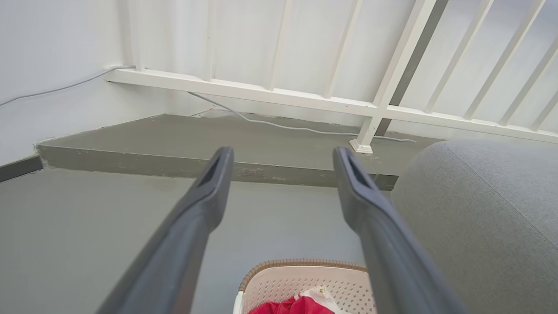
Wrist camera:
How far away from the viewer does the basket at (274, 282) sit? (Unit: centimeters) Approximately 44.1 cm.
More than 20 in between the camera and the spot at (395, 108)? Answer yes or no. yes
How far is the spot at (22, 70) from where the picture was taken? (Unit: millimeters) About 495 mm from the camera.
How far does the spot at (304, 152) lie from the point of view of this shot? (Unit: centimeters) Looks like 84.9 cm.
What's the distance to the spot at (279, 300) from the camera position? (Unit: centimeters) Looks like 47.0 cm.
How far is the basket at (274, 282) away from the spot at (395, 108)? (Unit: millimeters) It comes to 698 mm.
